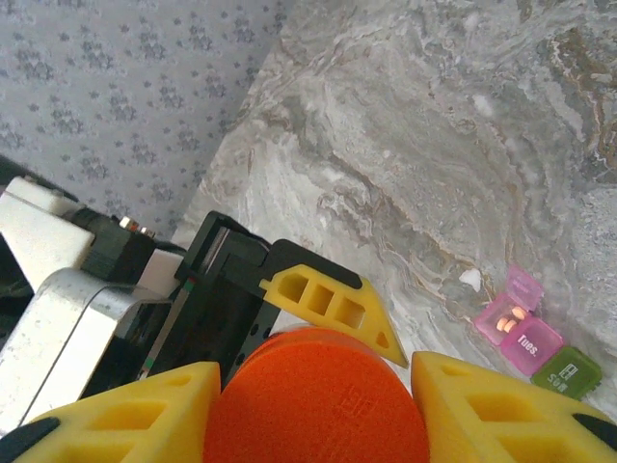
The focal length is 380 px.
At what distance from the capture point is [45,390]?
8.8 cm

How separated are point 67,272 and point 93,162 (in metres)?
0.652

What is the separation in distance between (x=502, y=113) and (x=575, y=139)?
7.1cm

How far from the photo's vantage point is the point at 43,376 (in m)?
0.088

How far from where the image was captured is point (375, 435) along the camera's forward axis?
78 mm

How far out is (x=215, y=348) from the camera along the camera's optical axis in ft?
0.554

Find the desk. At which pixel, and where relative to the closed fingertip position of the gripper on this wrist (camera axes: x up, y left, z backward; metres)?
(434,145), offset (0.130, -0.135, -0.318)

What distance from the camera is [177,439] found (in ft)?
0.210

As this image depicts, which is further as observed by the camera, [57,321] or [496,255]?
[496,255]

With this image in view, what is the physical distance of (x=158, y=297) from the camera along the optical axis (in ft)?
0.387

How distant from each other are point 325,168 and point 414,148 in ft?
0.424

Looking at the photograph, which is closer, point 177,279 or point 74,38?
point 177,279

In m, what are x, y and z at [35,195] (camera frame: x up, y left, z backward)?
(0.010, 0.078, -0.106)

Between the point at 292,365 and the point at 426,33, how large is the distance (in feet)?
1.593

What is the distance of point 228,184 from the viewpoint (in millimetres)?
658

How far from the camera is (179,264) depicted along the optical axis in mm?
162

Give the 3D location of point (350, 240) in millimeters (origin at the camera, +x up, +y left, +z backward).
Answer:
(-10, -49, -452)

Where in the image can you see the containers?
(535,342)

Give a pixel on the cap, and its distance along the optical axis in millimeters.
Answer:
[313, 371], 81 millimeters

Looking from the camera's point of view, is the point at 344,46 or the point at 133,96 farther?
the point at 133,96
